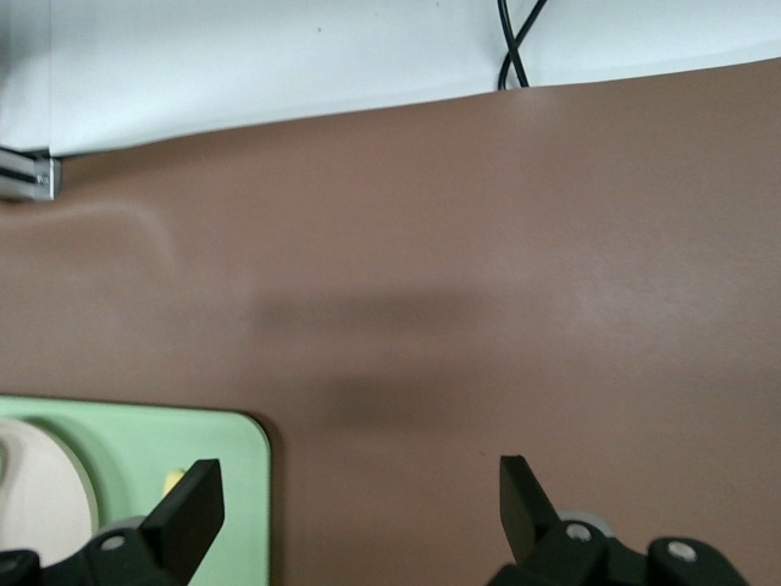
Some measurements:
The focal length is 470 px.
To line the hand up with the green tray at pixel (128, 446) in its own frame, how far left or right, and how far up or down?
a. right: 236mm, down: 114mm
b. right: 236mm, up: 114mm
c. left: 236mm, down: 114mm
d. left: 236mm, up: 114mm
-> c.
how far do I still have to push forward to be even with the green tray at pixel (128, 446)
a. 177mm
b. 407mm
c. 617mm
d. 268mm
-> d.
